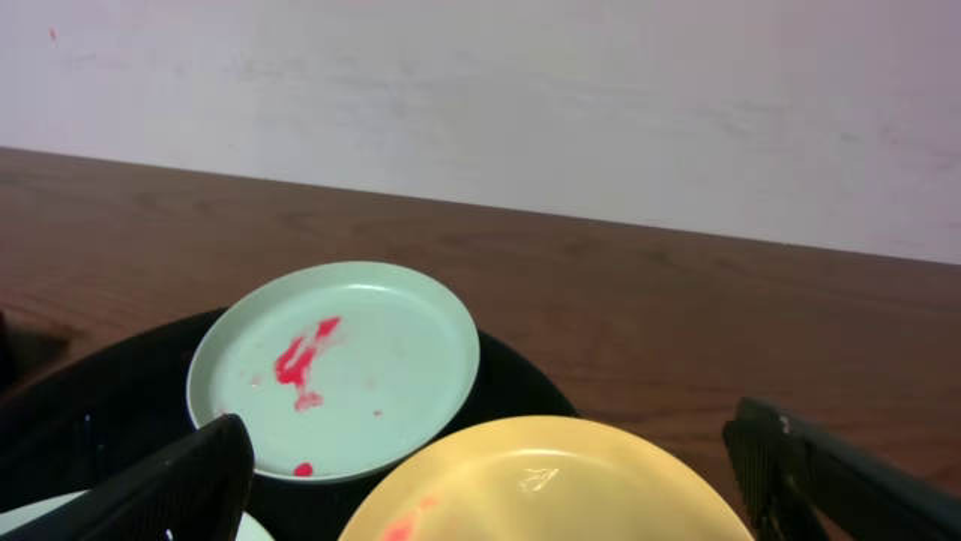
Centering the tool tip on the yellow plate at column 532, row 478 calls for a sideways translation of 30 mm right.
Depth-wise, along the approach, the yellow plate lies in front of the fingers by 120 mm.
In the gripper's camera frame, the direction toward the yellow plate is down.
